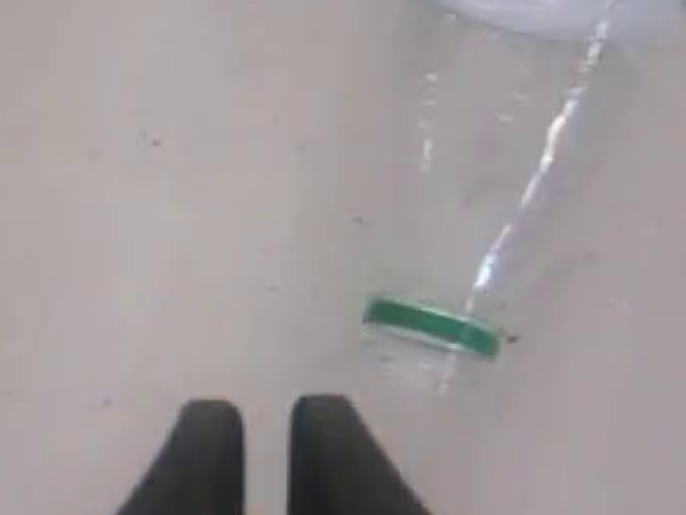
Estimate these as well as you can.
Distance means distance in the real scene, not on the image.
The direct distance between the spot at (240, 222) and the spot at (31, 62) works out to 75 mm.
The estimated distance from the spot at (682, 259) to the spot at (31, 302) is 168 mm.
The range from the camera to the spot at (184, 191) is 305 mm.
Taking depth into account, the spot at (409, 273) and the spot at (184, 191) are 64 mm apart.
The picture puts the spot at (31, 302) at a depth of 301 mm.
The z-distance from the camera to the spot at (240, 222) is 303 mm.
